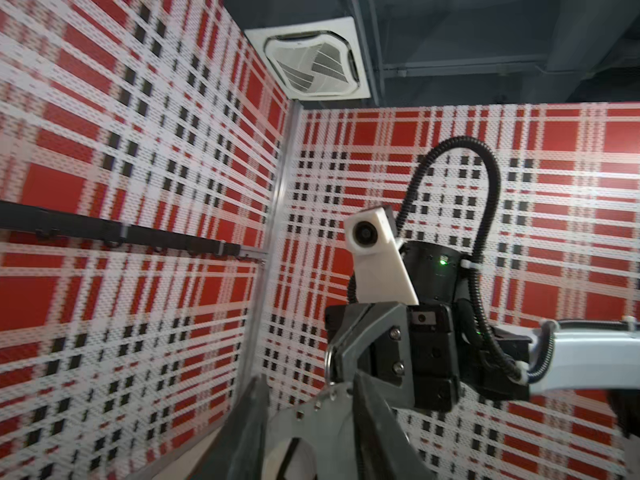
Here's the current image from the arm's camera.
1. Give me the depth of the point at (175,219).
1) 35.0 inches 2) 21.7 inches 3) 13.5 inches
2
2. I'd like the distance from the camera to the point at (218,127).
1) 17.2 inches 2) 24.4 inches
2
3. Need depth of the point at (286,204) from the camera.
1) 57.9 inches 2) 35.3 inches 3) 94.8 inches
2
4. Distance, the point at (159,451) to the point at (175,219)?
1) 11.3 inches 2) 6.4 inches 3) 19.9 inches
3
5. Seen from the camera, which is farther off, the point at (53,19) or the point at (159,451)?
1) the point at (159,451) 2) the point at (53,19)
1
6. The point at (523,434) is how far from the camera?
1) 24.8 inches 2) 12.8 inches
1
